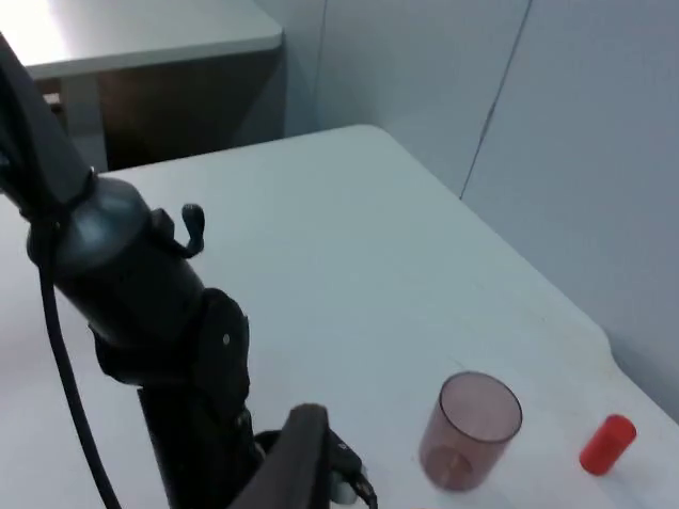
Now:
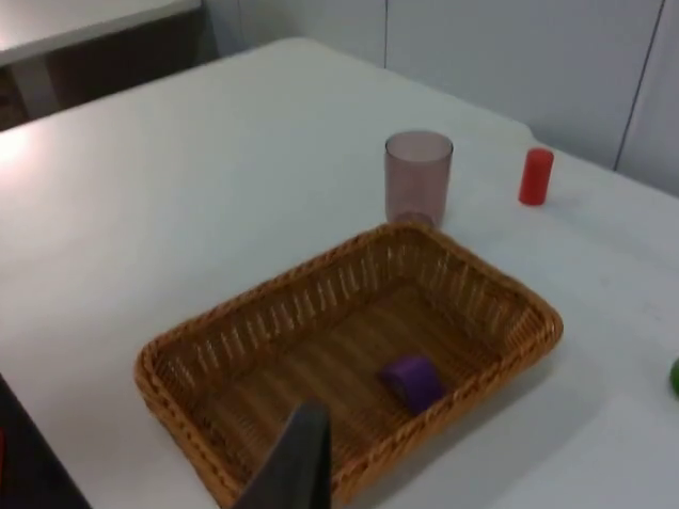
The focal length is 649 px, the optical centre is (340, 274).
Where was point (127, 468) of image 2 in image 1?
out of view
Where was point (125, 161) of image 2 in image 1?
hidden
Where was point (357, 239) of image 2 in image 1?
out of view
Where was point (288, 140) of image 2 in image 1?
[333, 284]
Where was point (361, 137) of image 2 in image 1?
[415, 300]
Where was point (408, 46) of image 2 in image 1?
[493, 190]
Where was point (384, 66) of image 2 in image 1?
[461, 196]
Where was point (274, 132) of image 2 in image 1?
[320, 268]
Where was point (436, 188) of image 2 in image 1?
[489, 459]
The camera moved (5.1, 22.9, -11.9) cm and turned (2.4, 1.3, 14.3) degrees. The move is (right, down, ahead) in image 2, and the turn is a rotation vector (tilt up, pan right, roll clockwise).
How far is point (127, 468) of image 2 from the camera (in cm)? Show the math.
In image 1: out of view, so can't triangulate
Depth by eye ≈ 48.5 cm
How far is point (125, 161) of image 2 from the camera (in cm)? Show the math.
In image 1: hidden, so can't triangulate
Depth by eye ≈ 84.5 cm
